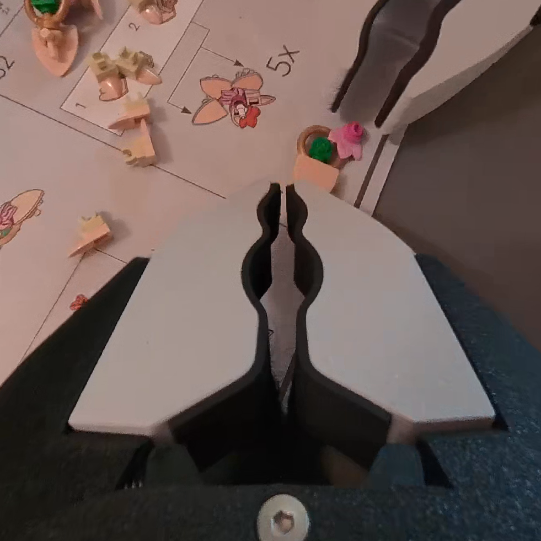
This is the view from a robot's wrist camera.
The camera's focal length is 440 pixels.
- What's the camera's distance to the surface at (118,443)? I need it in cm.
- 6.6 cm or so.
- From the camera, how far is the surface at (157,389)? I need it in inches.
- 2.8 in, roughly.
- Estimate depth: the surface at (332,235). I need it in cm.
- I'd estimate 10.1 cm.
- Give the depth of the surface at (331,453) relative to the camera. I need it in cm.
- Estimated at 15.4 cm.
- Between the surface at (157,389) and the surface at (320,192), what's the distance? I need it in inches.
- 2.6 in
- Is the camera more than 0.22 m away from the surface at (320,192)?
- no
